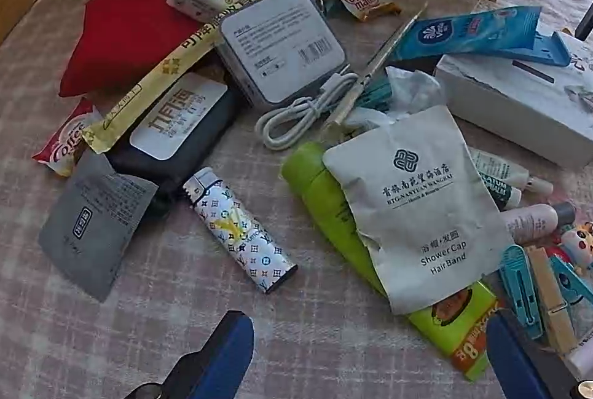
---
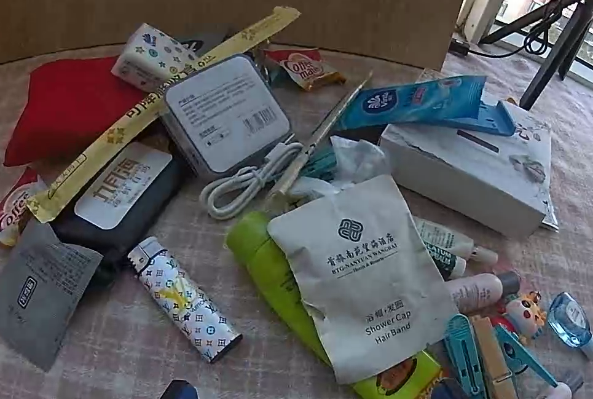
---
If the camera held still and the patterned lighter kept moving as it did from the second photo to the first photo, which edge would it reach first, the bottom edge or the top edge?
the top edge
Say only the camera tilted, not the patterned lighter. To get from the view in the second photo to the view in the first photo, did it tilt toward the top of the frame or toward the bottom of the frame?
toward the bottom of the frame
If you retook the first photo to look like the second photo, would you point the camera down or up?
up
